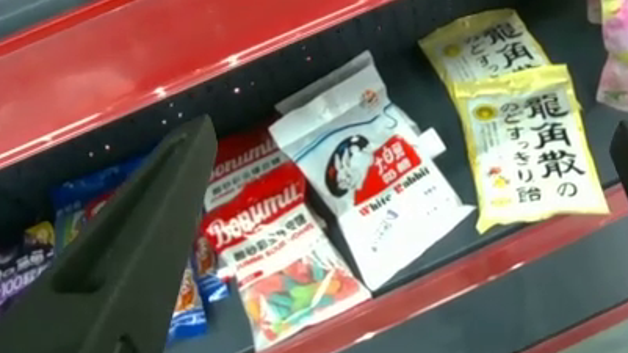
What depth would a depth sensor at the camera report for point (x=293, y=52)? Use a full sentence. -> Relative to the camera, point (x=293, y=52) sits at a depth of 63.3 cm.
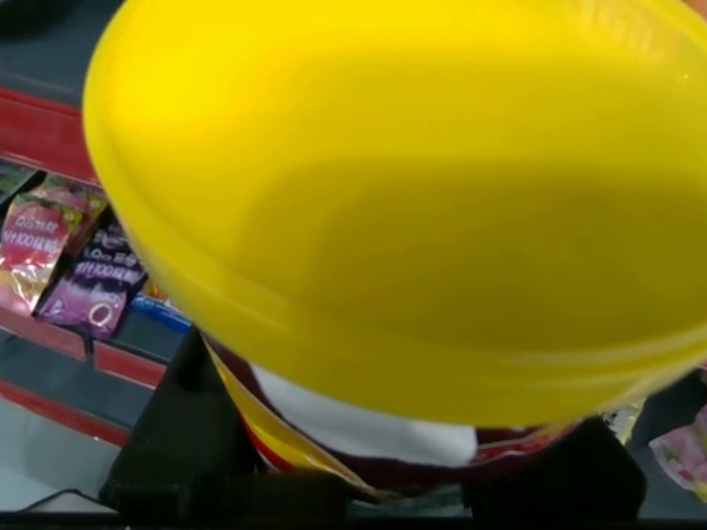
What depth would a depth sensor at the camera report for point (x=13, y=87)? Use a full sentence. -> Relative to the camera, point (x=13, y=87) sits at a depth of 25.0 cm.
